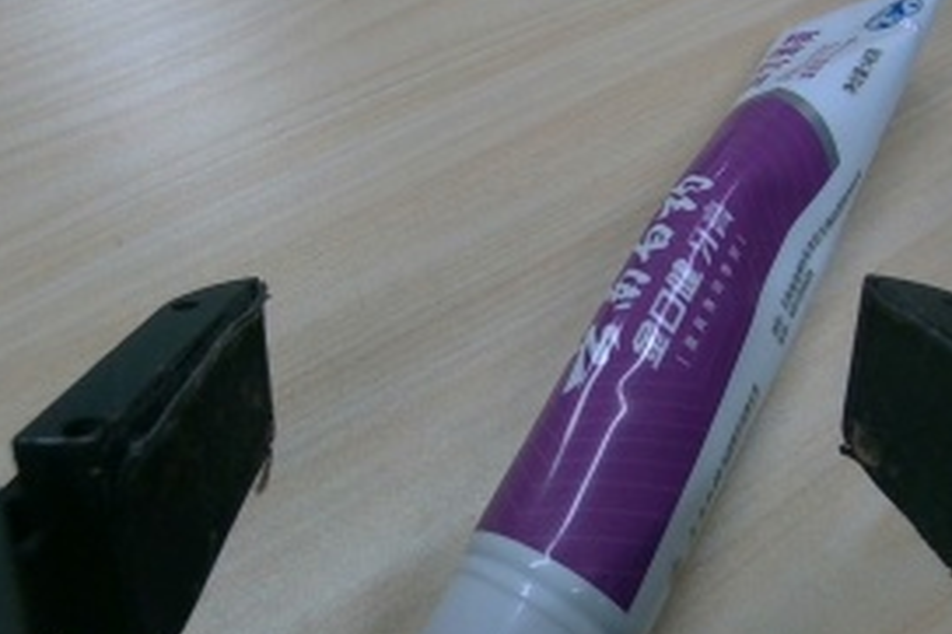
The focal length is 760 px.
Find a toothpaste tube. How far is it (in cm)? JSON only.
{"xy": [554, 600], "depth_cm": 10.2}
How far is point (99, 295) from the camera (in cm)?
16.6
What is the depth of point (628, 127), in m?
0.19
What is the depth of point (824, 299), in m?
0.16
